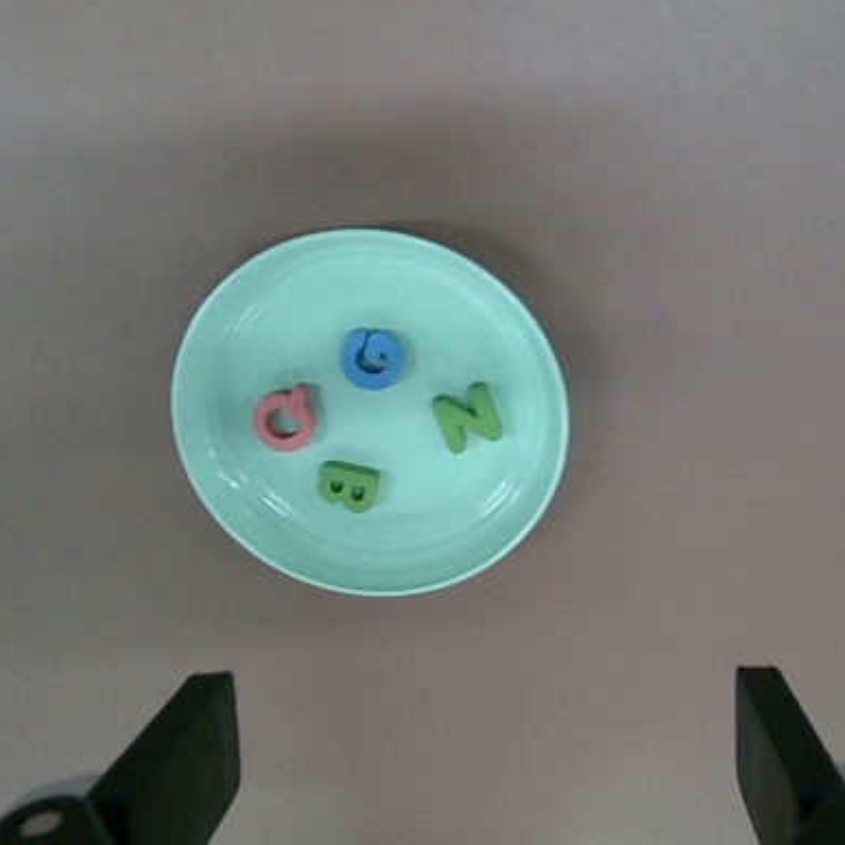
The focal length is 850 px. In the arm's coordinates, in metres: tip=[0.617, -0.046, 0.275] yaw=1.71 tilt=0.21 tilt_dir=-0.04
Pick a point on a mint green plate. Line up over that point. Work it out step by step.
Mint green plate: pixel (453, 514)
Spot straight below the gripper: (533, 330)
Error right in the image ~ -0.046 m
Error up in the image ~ -0.108 m
Image right, in the arm's axes = (cos(yaw), sin(yaw)) = (cos(1.71), sin(1.71)) = (-0.139, 0.990)
Image up, in the arm's axes = (-sin(yaw), cos(yaw)) = (-0.990, -0.139)
Move = error right * image right + error up * image up = -0.046 * (-0.139, 0.990) + (-0.108) * (-0.990, -0.139) = (0.113, -0.031) m
New position = tip + move = (0.617, -0.046) + (0.113, -0.031) = (0.730, -0.077) m
Length of the move = sqrt(0.113**2 + (-0.031)**2) = 0.117 m
Lined up already (within 0.02 m)? 0.117 >= 0.02, so no
